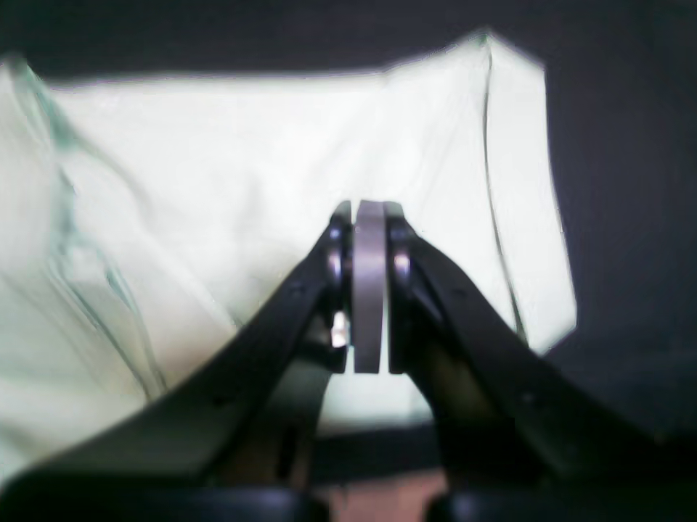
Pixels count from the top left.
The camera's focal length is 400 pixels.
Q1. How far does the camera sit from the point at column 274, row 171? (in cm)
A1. Approx. 22.8 centimetres

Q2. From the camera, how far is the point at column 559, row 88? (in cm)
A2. Approx. 23.4 centimetres

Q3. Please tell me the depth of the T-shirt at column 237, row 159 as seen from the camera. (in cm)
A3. Approx. 22.8 centimetres

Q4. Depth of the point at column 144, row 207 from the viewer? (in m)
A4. Approx. 0.226 metres

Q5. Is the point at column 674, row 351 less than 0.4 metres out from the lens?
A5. Yep

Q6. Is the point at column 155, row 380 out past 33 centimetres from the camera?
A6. Nope

